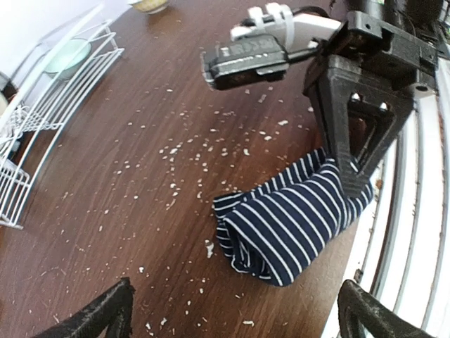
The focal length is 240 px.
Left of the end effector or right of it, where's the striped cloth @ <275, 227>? right
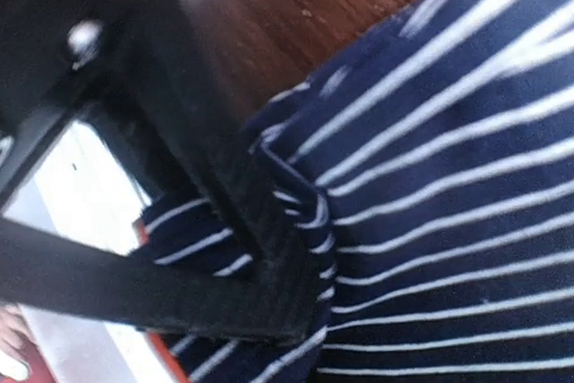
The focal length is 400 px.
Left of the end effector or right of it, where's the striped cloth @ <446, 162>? right
